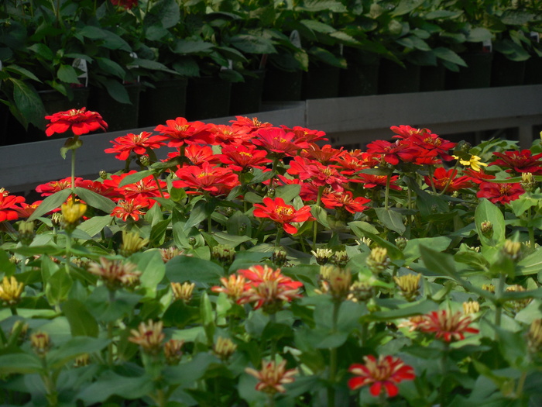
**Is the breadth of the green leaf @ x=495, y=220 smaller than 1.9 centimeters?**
Nope.

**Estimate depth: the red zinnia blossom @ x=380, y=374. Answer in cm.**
80.0 centimeters.

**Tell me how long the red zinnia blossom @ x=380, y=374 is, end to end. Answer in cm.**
5.0 centimeters.

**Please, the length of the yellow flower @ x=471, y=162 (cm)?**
4.8 centimeters.

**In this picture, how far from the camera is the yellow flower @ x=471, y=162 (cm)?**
141.4 centimeters.

